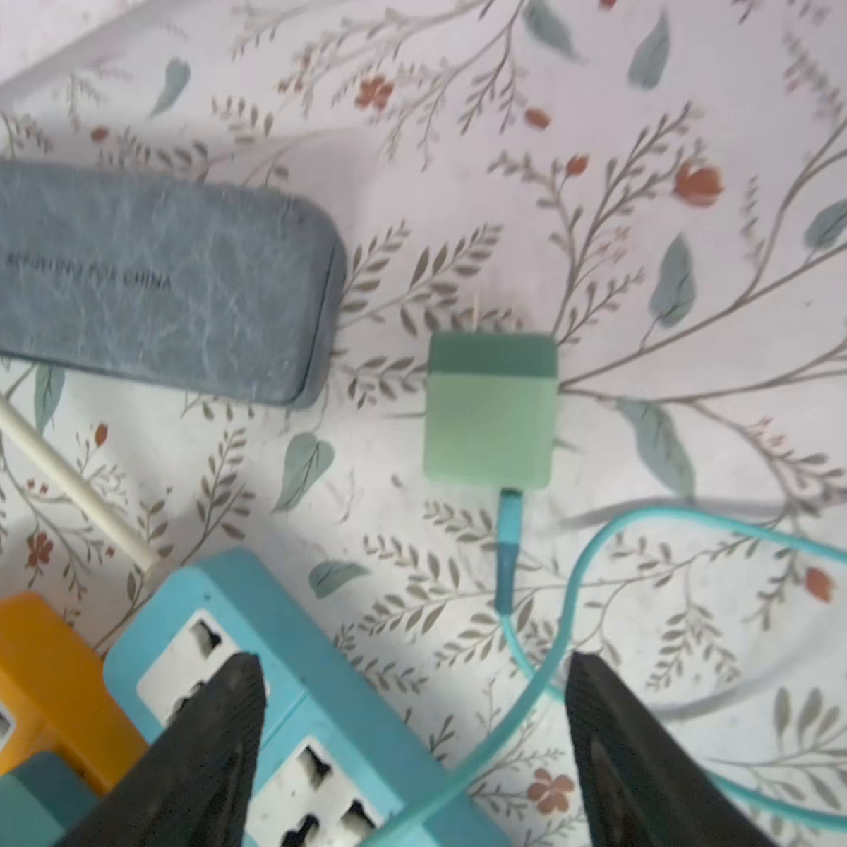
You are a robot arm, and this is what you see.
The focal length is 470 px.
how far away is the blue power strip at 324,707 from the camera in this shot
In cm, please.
14.6 cm

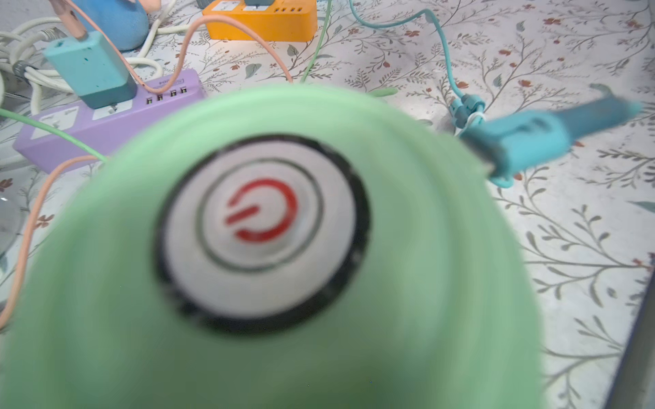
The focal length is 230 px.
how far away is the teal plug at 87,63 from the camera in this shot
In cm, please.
17.8 cm

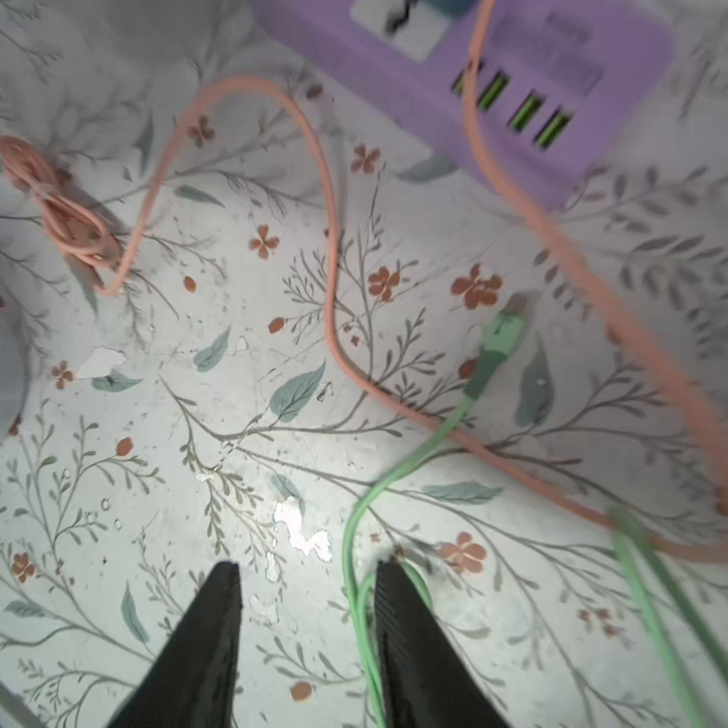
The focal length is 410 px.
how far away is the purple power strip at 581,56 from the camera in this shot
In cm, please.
12.2 cm

